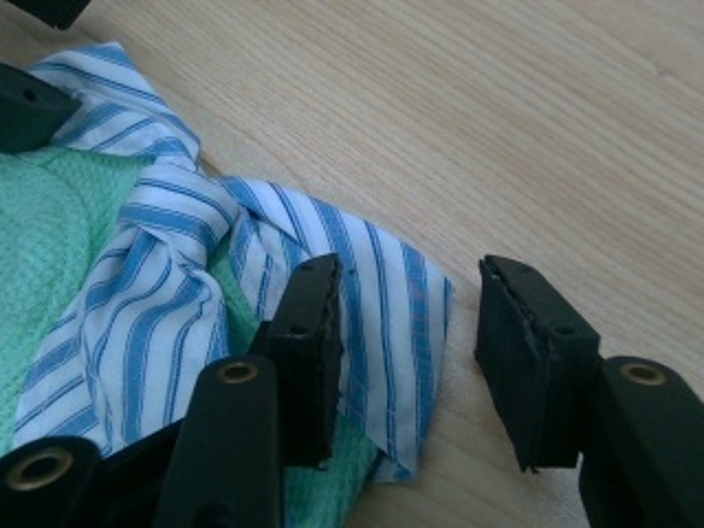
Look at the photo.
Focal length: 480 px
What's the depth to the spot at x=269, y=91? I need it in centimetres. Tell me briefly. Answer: From the lens, the spot at x=269, y=91 is about 14.1 cm away.
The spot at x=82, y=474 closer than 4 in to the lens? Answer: Yes
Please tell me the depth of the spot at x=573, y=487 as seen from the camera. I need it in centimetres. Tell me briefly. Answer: The camera sees the spot at x=573, y=487 at a depth of 10.1 cm.
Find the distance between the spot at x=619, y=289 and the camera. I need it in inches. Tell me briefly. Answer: The depth of the spot at x=619, y=289 is 4.4 in.
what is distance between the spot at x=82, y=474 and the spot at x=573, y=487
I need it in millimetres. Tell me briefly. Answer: The distance of the spot at x=82, y=474 from the spot at x=573, y=487 is about 94 mm.
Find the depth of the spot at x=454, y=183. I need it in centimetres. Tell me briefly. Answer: Looking through the camera, the spot at x=454, y=183 is about 12.5 cm away.
